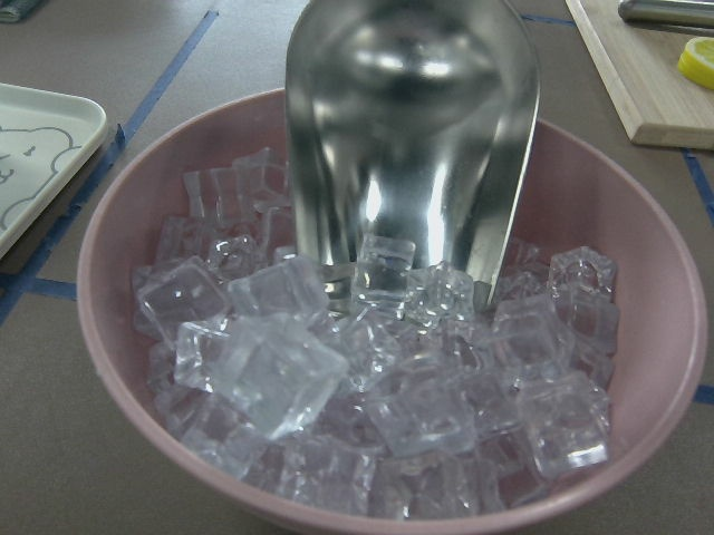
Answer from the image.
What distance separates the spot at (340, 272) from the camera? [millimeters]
The spot at (340, 272) sits about 203 millimeters away.
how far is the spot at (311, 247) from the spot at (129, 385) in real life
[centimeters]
Close to 9.0 centimeters.
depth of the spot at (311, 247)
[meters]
That's 0.211 meters.
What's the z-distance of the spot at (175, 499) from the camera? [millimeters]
About 208 millimeters.
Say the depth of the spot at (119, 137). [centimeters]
I'd say 35.0 centimeters.
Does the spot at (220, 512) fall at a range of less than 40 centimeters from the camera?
Yes
